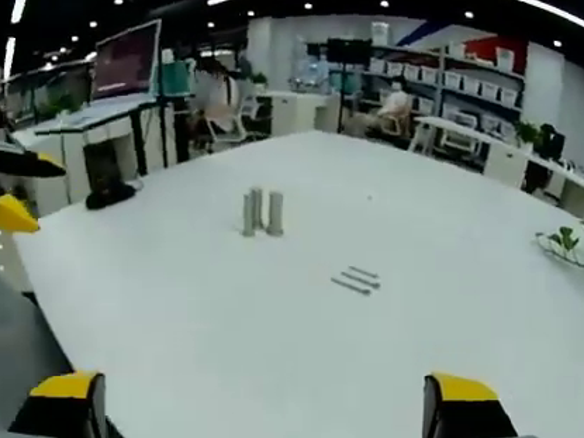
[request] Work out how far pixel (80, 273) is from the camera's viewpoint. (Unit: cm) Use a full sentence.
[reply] In camera coordinates, pixel (80, 273) has a depth of 33.6cm.
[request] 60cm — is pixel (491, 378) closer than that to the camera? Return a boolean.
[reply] true
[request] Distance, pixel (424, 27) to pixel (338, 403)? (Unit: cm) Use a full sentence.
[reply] From pixel (424, 27) to pixel (338, 403) it is 536.9cm.
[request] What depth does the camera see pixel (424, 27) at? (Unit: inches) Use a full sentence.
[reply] Looking through the camera, pixel (424, 27) is about 150.3in away.
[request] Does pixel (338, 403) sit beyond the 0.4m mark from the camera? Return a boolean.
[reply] false
